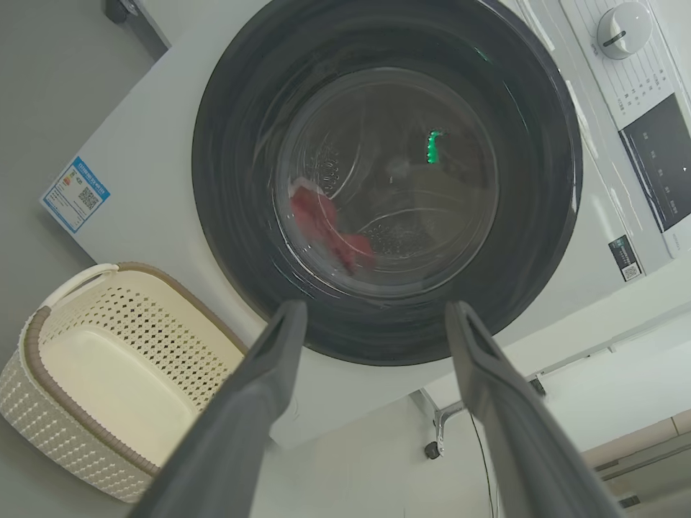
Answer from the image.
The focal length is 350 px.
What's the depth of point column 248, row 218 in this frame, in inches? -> 19.2 in
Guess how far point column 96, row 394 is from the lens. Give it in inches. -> 19.9 in
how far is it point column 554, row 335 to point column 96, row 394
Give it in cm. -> 117.0 cm
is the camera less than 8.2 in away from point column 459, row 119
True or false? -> false
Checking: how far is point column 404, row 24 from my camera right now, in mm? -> 375 mm
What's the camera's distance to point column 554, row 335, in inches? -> 41.9 in
